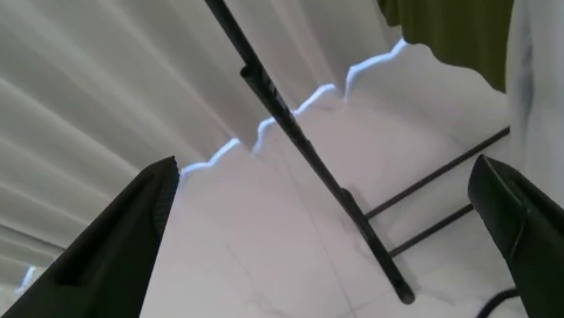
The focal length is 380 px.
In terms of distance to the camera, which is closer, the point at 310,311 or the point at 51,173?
the point at 310,311

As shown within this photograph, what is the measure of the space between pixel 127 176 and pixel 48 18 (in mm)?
618

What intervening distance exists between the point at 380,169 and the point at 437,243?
1.011 ft

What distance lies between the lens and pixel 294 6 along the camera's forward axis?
1.218 meters

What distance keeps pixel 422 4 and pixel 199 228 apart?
107.2 centimetres

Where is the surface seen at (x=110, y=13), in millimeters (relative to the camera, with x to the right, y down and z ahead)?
(-470, -399, 1073)

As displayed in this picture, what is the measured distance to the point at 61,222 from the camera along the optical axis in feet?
4.923

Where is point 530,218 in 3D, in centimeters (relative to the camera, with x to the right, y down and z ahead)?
(11.4, 2.7, 16.7)

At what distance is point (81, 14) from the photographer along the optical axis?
1044 mm

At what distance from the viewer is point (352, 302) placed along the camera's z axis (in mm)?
1050

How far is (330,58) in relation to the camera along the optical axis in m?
1.395

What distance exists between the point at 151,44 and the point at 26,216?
0.827 meters

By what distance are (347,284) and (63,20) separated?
106.8 centimetres

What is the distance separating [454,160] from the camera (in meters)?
1.140

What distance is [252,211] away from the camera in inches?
53.89

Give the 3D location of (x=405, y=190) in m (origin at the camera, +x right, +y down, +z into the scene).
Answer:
(0.383, 0.100, 1.162)

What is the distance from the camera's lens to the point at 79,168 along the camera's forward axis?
1351mm

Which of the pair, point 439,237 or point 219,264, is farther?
point 219,264

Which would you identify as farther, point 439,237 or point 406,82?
point 406,82

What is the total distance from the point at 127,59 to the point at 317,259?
0.845 m

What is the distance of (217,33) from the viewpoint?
1.212m
